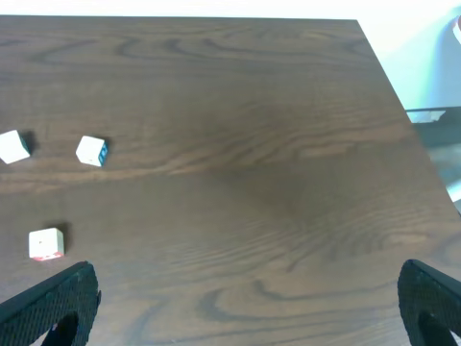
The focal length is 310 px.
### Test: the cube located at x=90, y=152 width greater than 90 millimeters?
no

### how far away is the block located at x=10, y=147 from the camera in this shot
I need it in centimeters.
41.9 centimeters

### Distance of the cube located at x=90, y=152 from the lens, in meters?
0.440 meters

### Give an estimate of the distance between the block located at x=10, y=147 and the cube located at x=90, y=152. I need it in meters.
0.103 meters

